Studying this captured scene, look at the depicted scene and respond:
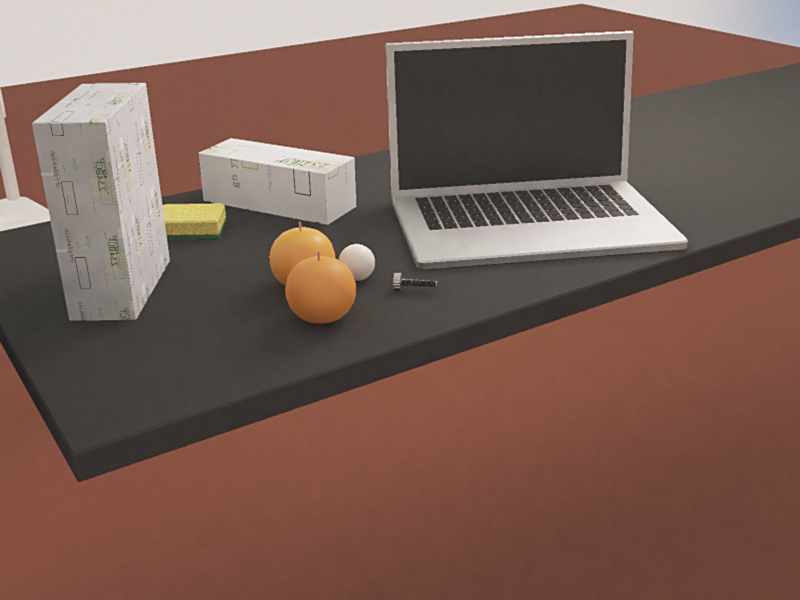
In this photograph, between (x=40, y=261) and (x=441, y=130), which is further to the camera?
(x=441, y=130)

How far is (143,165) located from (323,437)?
1228 millimetres

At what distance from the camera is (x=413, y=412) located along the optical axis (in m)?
2.257

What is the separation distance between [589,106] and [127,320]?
0.653 m

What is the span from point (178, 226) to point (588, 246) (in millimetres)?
489

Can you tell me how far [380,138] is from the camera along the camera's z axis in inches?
164.37

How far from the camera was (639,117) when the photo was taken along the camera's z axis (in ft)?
5.352

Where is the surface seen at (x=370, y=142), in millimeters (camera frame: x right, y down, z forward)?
(-124, -665, 4127)

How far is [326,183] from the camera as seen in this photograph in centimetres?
120.6

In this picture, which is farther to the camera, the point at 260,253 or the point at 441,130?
the point at 441,130

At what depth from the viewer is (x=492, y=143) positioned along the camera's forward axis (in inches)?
50.19

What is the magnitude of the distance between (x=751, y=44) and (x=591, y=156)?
16.120 ft

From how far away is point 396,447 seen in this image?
2.134 m

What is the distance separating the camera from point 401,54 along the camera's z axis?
1221 millimetres

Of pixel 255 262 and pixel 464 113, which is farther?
pixel 464 113

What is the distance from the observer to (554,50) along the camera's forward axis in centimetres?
124.6

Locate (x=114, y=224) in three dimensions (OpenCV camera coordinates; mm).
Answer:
(-280, -74, 958)
